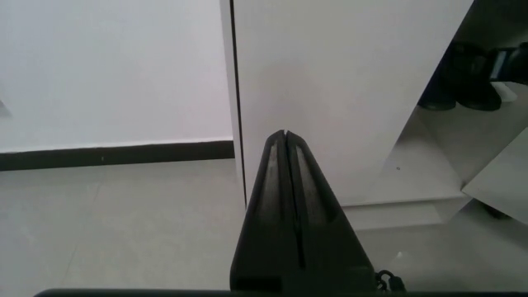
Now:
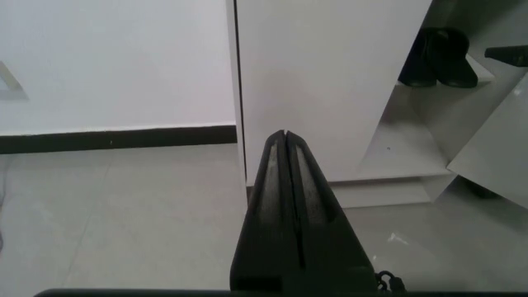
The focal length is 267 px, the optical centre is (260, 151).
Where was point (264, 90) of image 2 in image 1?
[267, 120]
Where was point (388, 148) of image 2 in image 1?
[399, 169]
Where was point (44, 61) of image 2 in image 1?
[26, 76]
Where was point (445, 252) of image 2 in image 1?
[459, 280]
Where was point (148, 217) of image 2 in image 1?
[142, 241]
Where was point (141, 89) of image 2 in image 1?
[133, 104]
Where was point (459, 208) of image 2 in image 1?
[472, 230]
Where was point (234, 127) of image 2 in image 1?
[233, 141]
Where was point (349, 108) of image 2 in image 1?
[361, 136]
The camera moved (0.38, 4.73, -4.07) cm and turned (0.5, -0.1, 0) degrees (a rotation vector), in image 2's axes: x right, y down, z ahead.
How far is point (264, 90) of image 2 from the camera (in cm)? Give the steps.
In image 1: (267, 120)
Lens distortion: small
Corrected for the turn = (267, 120) rotated by (-0.5, 0.1, 0) degrees = (267, 122)
Disparity in y = 122 - 90 = 32 px
Pixels from centre = 122 - 151 = -29 px
Depth = (focal length * move down - pixels from centre * move ahead) / disparity = (267 * 4.73 - (-29) * (-4.07)) / 32 = (1262.91 - 118.03) / 32 = 1144.88 / 32 = 35.8 cm
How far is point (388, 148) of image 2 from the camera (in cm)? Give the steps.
In image 1: (399, 169)
Lens distortion: small
Corrected for the turn = (399, 169) rotated by (-0.5, 0.1, 0) degrees = (400, 171)
Disparity in y = 171 - 148 = 23 px
Pixels from centre = 171 - 151 = 20 px
Depth = (focal length * move down - pixels from centre * move ahead) / disparity = (267 * 4.73 - 20 * (-4.07)) / 23 = (1262.91 - (-81.4)) / 23 = 1344.31 / 23 = 58.4 cm
